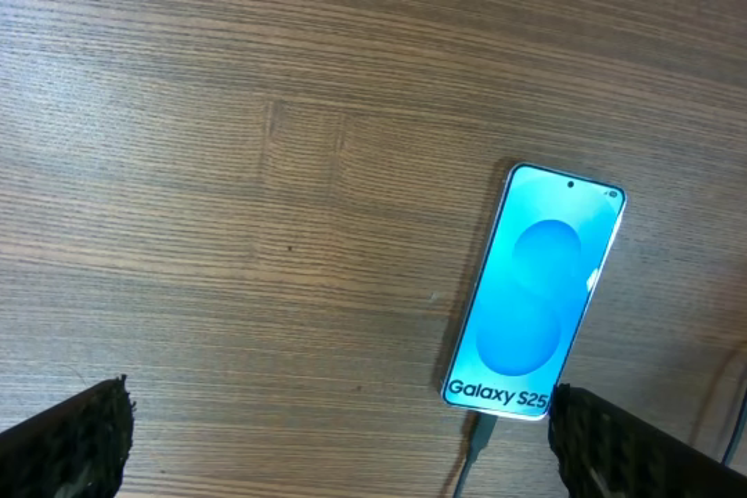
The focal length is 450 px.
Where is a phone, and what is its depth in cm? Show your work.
Position in the image: (559, 215)
Endpoints: (495, 414), (572, 174)
Size in the image = √((572 − 495)² + (414 − 174)²) = 252 px
True size ≈ 14.6 cm
Distance from the camera = focal length × true size / size in the image = 450 × 14.6 / 252 = 26.1 cm
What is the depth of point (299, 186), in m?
0.234
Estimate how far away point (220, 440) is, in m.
0.262
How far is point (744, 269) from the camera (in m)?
0.275
